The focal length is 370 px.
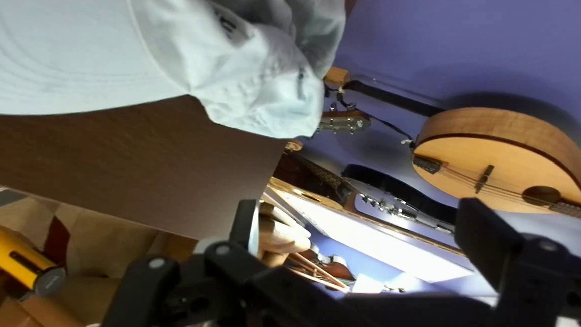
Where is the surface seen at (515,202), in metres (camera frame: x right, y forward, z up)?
(0.410, 0.675, -0.072)

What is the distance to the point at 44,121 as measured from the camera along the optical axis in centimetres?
18.1

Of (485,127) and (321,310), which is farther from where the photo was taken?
(485,127)

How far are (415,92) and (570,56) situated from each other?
249 millimetres

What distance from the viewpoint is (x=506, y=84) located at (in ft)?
1.89

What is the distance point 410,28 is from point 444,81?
12.5cm

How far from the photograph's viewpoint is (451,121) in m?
0.62

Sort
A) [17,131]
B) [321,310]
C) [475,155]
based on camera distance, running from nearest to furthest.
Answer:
1. [321,310]
2. [17,131]
3. [475,155]

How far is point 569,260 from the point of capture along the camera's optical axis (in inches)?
4.36

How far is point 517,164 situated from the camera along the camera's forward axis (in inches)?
23.08

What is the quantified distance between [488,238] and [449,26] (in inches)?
18.77

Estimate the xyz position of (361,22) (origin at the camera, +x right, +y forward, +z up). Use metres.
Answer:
(0.114, 0.597, 0.227)

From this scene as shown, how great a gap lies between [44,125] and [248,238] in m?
0.13

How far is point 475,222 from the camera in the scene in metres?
0.14

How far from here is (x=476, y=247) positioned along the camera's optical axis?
0.470 ft

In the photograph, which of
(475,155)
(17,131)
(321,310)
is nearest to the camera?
(321,310)

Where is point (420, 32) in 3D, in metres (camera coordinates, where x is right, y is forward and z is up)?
(0.197, 0.562, 0.198)

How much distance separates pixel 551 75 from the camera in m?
0.52

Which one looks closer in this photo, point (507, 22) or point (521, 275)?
point (521, 275)

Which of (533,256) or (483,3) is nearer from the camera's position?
(533,256)

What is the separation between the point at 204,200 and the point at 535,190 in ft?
1.93

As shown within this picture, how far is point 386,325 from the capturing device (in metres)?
0.09

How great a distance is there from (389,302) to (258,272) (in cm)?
3.5
